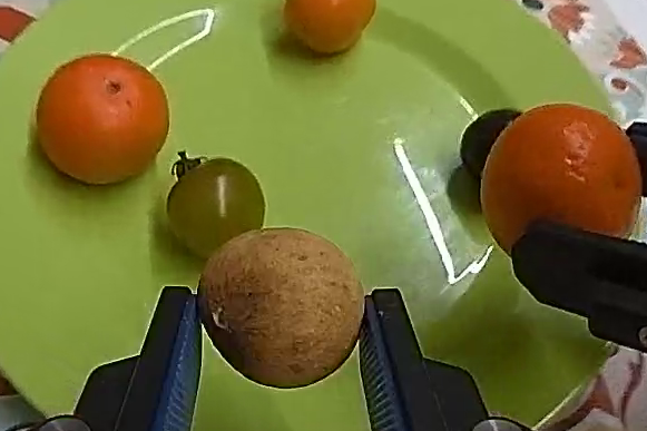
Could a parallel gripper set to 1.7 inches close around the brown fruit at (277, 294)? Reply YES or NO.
YES
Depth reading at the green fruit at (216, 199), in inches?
7.3 inches
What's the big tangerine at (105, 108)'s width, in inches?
1.6 inches
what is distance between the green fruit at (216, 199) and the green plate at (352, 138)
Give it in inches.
2.5 inches
